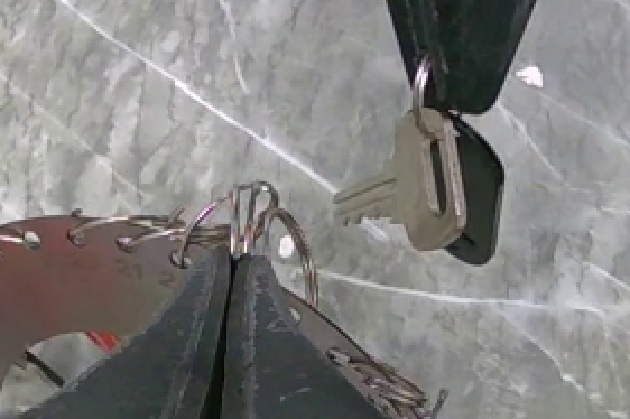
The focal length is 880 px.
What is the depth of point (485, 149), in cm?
15.4
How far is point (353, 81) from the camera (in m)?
0.32
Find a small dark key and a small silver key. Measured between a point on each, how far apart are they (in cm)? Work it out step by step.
Small dark key: at (483, 171), depth ≈ 15.3 cm
Small silver key: at (418, 193), depth ≈ 15.1 cm
Gap across the image ≈ 1.2 cm
Depth gap = 15.3 - 15.1 = 0.2 cm
Distance = sqrt(gap across the image^2 + depth gap^2) = sqrt(1.2^2 + 0.2^2) = 1.2 cm
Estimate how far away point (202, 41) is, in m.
0.34
